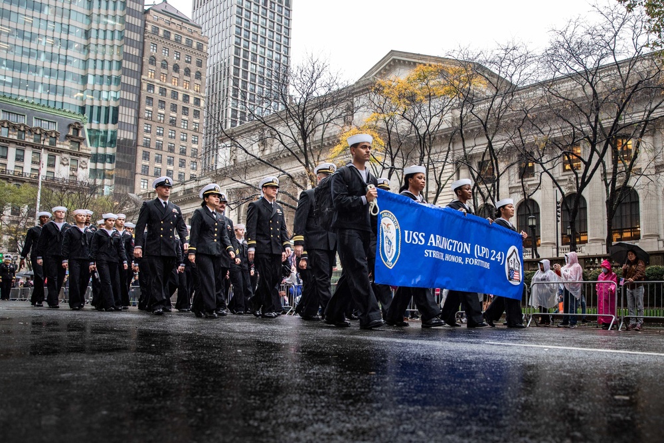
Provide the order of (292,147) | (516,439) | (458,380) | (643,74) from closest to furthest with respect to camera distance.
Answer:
(516,439), (458,380), (643,74), (292,147)

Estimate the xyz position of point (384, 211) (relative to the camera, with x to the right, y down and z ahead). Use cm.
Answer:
(64, -12, 780)

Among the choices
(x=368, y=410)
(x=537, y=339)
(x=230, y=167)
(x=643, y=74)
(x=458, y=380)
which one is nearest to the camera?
(x=368, y=410)

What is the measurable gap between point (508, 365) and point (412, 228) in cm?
462

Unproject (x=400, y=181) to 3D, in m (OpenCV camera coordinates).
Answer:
(3.94, -2.28, 36.53)

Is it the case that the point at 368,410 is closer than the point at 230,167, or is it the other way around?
the point at 368,410

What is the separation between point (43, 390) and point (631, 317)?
1297 cm

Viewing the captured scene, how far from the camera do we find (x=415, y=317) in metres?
15.8

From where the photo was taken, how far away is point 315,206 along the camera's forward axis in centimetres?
903

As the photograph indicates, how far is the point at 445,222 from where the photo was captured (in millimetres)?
8984

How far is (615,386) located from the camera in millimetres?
2938

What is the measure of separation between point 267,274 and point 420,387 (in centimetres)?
871

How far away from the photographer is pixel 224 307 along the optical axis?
38.8 ft

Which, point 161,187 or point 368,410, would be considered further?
point 161,187

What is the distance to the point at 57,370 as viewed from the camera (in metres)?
3.17

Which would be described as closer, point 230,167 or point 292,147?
point 230,167

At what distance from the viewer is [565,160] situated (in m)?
40.6

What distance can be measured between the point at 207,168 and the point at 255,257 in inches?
1108

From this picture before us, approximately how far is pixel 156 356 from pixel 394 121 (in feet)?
95.2

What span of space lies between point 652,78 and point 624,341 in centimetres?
2178

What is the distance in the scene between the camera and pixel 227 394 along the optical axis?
255 cm

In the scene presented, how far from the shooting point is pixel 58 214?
15.3 metres

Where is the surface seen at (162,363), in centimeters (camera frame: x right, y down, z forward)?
(-95, 79, 356)
